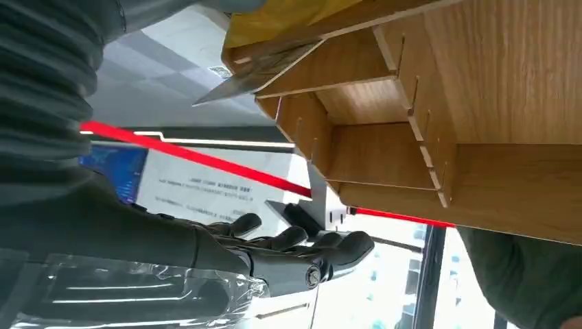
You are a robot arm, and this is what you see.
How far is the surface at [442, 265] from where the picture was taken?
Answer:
3035 mm
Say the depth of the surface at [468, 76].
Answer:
173 mm
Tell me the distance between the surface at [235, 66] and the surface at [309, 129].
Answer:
87 mm
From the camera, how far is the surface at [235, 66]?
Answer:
184 mm
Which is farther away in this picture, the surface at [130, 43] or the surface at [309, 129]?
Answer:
the surface at [130, 43]
